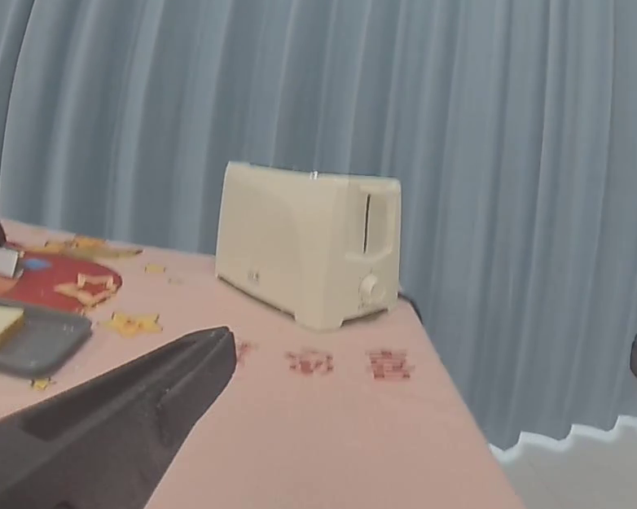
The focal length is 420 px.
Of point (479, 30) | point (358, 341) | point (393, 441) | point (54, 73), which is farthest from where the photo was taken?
point (54, 73)

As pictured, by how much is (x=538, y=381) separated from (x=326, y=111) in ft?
3.488

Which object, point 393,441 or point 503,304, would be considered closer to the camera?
point 393,441

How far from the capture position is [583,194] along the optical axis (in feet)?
3.684

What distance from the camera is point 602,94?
104.3 cm

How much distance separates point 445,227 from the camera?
1.165 m

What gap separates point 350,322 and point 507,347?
0.948 m

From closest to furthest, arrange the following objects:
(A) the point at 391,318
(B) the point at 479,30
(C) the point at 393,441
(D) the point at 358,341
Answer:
1. (C) the point at 393,441
2. (D) the point at 358,341
3. (A) the point at 391,318
4. (B) the point at 479,30

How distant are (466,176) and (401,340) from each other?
0.822 meters

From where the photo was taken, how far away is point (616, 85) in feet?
3.394

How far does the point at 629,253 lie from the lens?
1154 mm

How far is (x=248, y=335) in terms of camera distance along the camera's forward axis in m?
0.427

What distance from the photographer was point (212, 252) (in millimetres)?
1192

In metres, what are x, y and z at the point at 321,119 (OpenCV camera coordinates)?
(-0.001, -0.358, 1.114)

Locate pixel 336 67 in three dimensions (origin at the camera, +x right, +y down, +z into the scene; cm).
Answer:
(3.2, -50.0, 108.1)

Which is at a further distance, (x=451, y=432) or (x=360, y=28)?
(x=360, y=28)

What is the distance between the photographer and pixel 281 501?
0.224m

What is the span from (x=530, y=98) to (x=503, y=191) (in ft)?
0.972

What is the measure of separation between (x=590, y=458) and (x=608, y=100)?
119.3 cm

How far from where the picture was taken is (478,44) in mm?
1043

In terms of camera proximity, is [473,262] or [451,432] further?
[473,262]

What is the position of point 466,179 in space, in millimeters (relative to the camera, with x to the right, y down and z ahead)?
(410, -201, 1132)

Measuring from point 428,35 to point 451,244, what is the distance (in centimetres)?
60.5
